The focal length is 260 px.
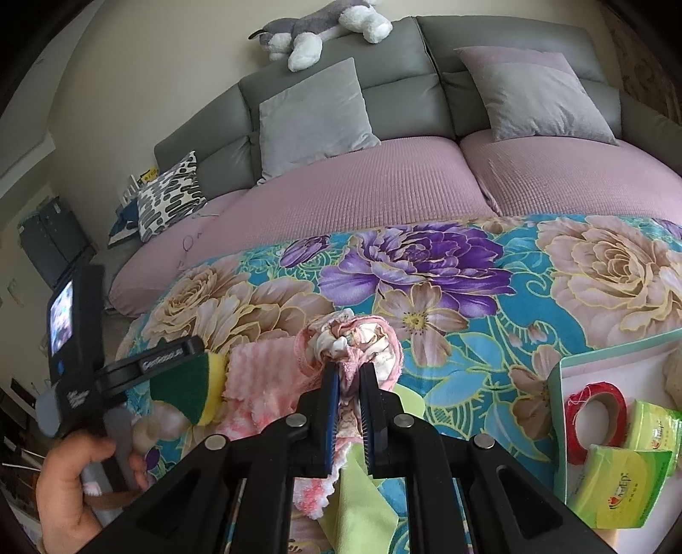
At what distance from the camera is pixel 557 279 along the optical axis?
0.188 m

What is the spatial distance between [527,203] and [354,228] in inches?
10.92

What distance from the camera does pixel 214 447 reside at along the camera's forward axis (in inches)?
2.43

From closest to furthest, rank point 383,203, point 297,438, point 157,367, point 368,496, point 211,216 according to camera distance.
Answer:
point 297,438 < point 368,496 < point 157,367 < point 383,203 < point 211,216

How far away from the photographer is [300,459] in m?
0.066

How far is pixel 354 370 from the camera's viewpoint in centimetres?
12.4

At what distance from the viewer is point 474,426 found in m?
0.145

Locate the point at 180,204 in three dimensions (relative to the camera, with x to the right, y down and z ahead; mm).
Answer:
(-723, -425, 929)

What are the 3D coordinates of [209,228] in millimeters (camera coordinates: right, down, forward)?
(-390, -207, 657)

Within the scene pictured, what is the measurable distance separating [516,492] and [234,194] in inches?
46.24

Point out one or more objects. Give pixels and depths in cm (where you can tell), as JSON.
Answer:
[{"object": "light green cloth", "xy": [358, 512], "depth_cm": 11.6}, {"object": "bunched pink-and-white cloth", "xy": [353, 336], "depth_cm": 13.4}, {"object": "plush dog", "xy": [320, 25]}, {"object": "fluffy pink towel", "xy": [255, 383], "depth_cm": 21.6}, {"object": "red tape roll", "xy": [597, 413]}, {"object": "pale green box", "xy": [559, 383], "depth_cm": 11.3}]

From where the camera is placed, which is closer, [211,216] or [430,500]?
[430,500]

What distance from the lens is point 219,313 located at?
0.323m

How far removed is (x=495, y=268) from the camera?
8.90 inches

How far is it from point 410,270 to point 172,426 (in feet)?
1.034

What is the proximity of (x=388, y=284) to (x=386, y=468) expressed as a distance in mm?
211

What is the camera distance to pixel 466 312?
20.7 centimetres

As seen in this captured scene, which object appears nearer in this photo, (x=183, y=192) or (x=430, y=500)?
(x=430, y=500)
